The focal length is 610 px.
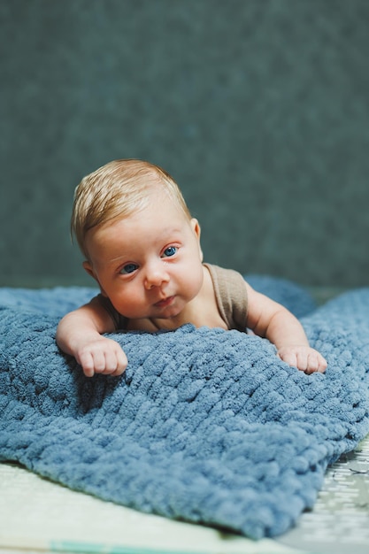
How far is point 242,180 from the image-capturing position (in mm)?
2193

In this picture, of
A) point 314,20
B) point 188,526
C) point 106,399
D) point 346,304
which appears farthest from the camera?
point 314,20

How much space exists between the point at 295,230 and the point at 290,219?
0.14 feet

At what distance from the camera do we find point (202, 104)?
218cm

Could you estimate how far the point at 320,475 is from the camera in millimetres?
599

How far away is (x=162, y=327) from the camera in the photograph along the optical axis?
2.92 feet

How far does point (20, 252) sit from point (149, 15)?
3.29 ft

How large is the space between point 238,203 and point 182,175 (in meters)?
0.23

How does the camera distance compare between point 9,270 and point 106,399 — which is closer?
point 106,399

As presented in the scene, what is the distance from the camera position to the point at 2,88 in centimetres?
229

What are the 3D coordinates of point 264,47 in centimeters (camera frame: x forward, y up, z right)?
(212, 80, 28)

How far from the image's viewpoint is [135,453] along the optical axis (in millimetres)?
644

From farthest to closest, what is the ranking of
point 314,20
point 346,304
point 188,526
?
point 314,20 > point 346,304 > point 188,526

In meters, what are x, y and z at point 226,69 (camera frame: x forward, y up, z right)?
(2.16, 0.74, 0.15)

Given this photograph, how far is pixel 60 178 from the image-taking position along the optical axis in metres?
2.29

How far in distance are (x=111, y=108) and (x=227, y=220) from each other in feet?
1.96

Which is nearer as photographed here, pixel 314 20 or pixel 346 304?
pixel 346 304

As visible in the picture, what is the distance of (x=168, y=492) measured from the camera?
562 mm

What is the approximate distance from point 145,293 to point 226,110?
1536 millimetres

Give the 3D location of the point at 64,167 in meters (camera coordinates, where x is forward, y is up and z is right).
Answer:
(2.29, 0.41, -0.45)

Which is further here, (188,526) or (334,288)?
(334,288)

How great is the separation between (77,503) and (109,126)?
1.83m

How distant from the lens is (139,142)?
2232mm
